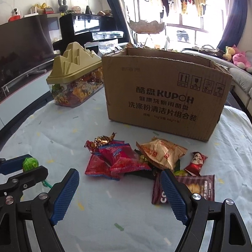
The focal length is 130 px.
<question>What's the camera-distance offset of the open cardboard box seen at (165, 99) beyond the brown Costa packet seen at (199, 188) (millimetres)? Format: JSON</question>
<answer>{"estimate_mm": 74}</answer>
<question>What's the camera-distance offset of the spot at pixel (60, 66) beyond the spot at pixel (195, 175) (millimetres)? Format: JSON</question>
<answer>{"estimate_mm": 137}</answer>
<question>What's the camera-distance offset of the spot at pixel (58, 53) beyond the orange packet seen at (161, 153) (millimetres)? Format: JSON</question>
<answer>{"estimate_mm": 1400}</answer>
<question>What's the camera-distance offset of the spot at pixel (228, 112) beyond the spot at pixel (219, 191) (millimetres)? Format: JSON</question>
<answer>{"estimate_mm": 167}</answer>
<question>What's the z-distance of the spot at pixel (41, 78) from the camera (millimetres)? Format: JSON</question>
<answer>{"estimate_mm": 1028}</answer>
